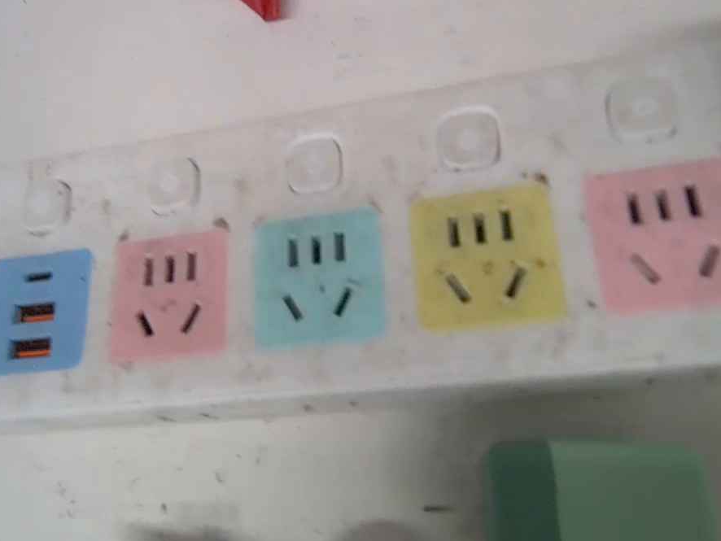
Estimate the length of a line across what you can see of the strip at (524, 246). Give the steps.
Physical size ≈ 7.8 cm
Edges: (509, 76), (538, 387)
Size in the image = √((538 - 509)² + (387 - 76)²) = 312 px
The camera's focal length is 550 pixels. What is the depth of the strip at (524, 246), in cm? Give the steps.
Distance from the camera = focal length · physical size / size in the image = 550 · 7.8 / 312 = 13.8 cm
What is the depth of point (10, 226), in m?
0.168
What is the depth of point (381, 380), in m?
0.132
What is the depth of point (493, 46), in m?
0.185
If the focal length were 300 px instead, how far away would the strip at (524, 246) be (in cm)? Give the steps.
Distance from the camera = focal length · physical size / size in the image = 300 · 7.8 / 312 = 7.5 cm
